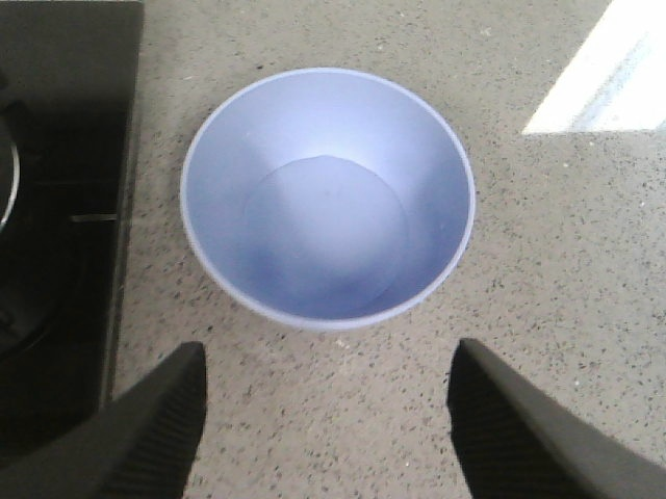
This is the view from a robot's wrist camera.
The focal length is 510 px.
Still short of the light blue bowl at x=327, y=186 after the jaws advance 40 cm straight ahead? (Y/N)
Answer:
N
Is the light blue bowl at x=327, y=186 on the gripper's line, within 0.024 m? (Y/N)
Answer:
Y
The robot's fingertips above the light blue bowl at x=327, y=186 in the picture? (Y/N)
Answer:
N
